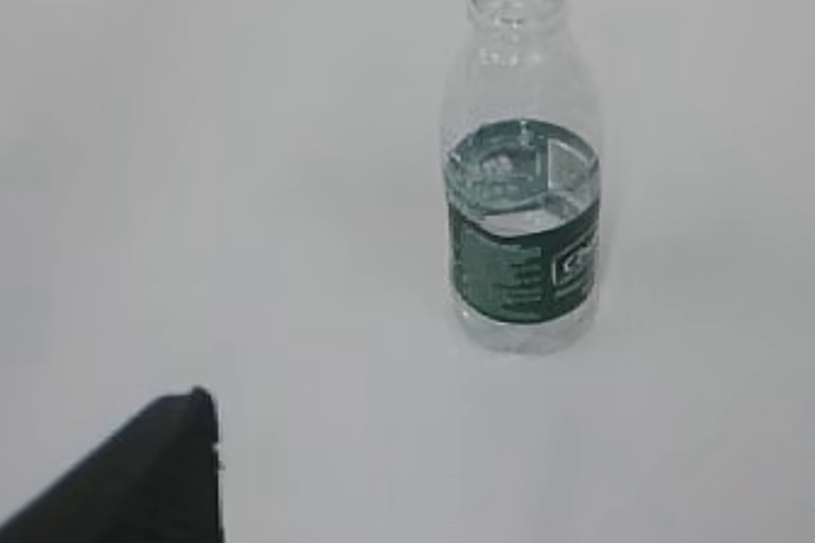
Is 100 mm more than the distance from the fingertips to the bottle at column 522, row 192? (yes/no) No
